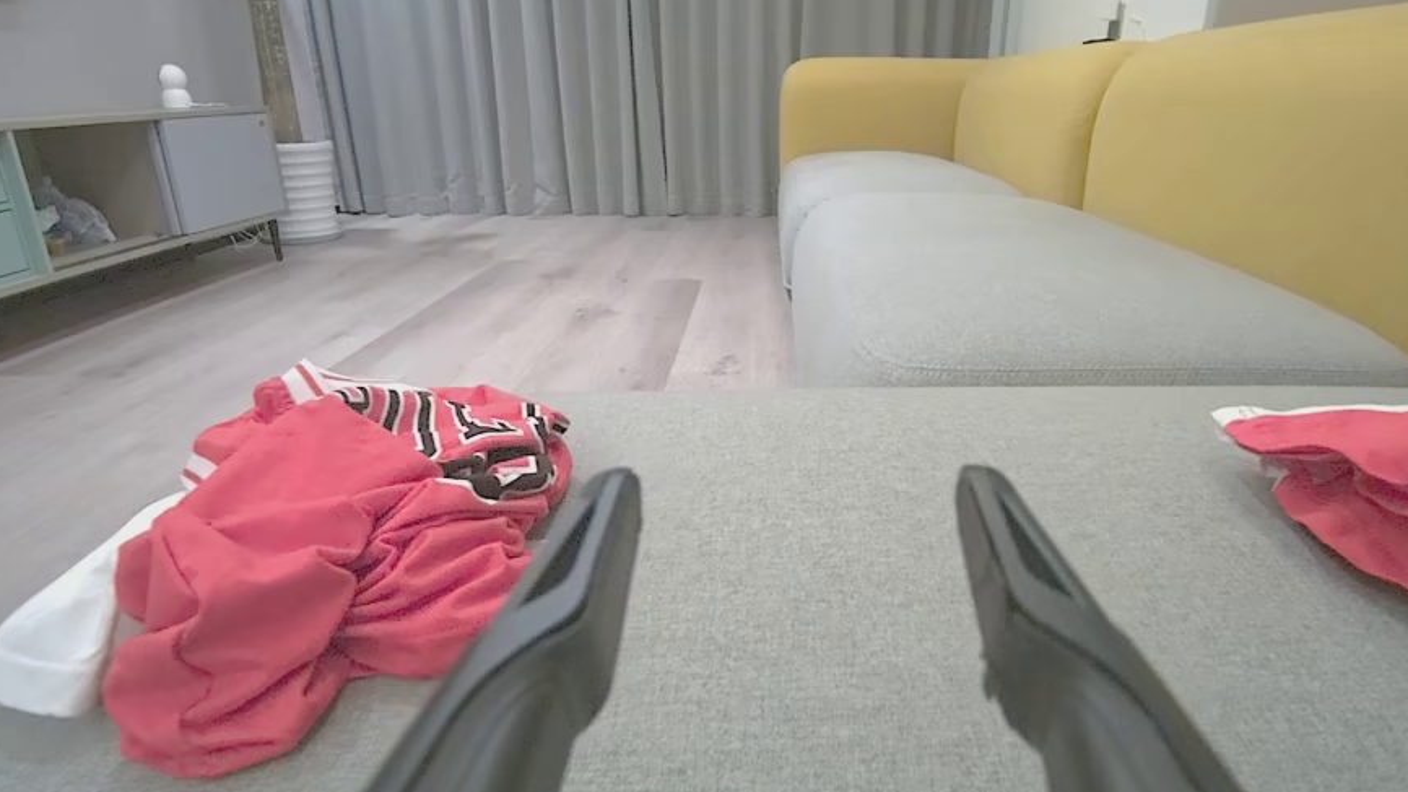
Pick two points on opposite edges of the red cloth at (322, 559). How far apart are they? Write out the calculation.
Real size ≈ 18.4 cm
Opposite edges: (170, 773), (445, 389)
Apparent size = √((445 - 170)² + (773 - 389)²) = 472 px
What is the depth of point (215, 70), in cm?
277.5
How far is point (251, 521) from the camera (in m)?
0.25
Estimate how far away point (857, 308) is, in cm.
86.3
